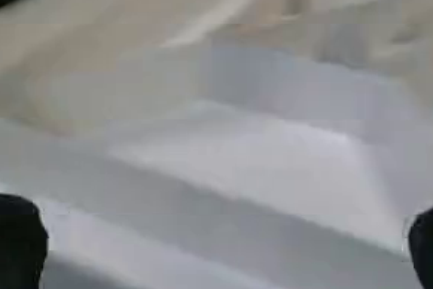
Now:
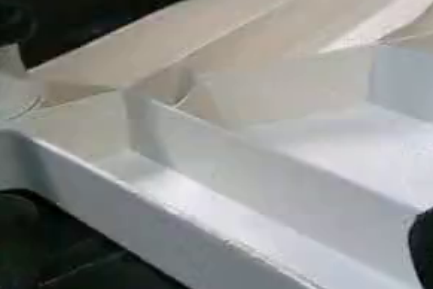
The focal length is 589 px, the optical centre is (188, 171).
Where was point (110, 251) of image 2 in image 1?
out of view
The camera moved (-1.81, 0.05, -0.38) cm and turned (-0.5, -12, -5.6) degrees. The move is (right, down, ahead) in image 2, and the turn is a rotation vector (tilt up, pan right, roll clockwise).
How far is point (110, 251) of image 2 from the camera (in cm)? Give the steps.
In image 1: out of view, so can't triangulate
Depth ~ 25.6 cm
